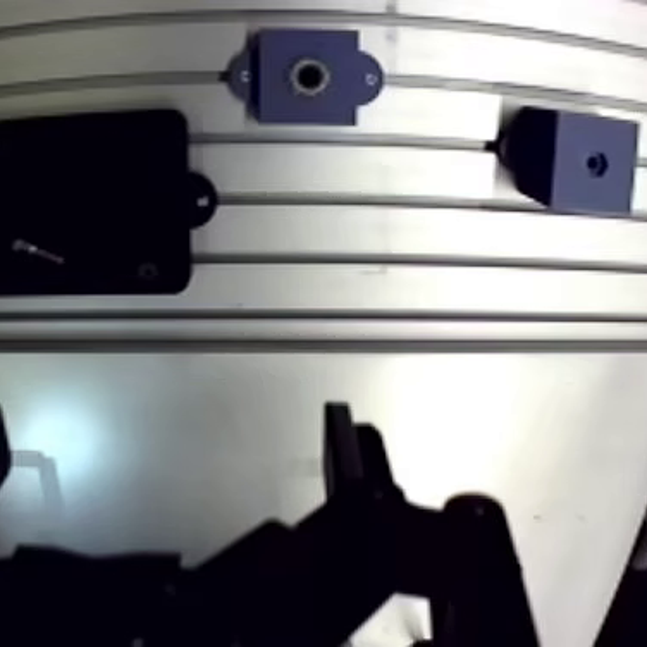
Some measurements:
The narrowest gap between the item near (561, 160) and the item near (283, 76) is 107 mm.
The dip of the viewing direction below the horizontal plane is 71°.
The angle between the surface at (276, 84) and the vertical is 88°.
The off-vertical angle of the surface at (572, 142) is 88°.
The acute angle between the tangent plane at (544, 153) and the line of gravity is 9°.
